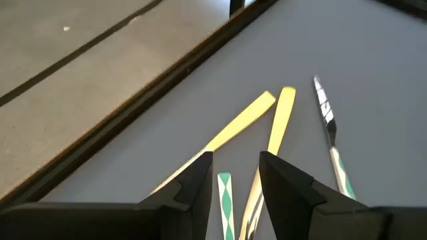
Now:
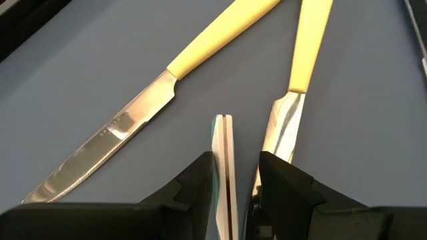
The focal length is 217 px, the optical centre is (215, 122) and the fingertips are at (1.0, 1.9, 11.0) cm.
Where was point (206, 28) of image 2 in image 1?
[228, 124]
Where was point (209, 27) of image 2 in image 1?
[230, 123]
